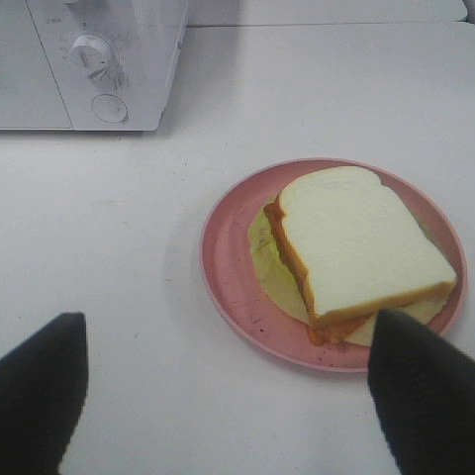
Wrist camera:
**Question:** For alignment with the white microwave @ (x=51, y=59), how should the TCP move across and up or down in its own frame? A rough figure will do. Reply in plain English.
**Answer:** The gripper is lined up with the white microwave @ (x=51, y=59) once it moves 16 cm left and 4 cm up.

**Question:** Should the hand be moved left or right to match up with the sandwich @ (x=357, y=248)? Reply in plain English.
**Answer:** Relative to the end effector, the sandwich @ (x=357, y=248) falls on the right.

**Question:** Estimate the distance between the fingertips and the round pink plate @ (x=229, y=268). A rough figure will do. Reply in plain English.
**Answer:** The Euclidean distance from the gripper fingertips to the round pink plate @ (x=229, y=268) is 30 cm.

**Question:** How far is the white microwave @ (x=51, y=59) in front of your fingers, counting only the direction they point? A rough figure will do. Reply in plain English.
**Answer:** For the fingertips to be even with the white microwave @ (x=51, y=59), the arm must advance 39 cm.

**Question:** how far forward must the claw go to be level with the sandwich @ (x=357, y=248)
A rough figure will do. Reply in plain English.
**Answer:** The approach depth from the fingertips to the sandwich @ (x=357, y=248) is about 23 cm.

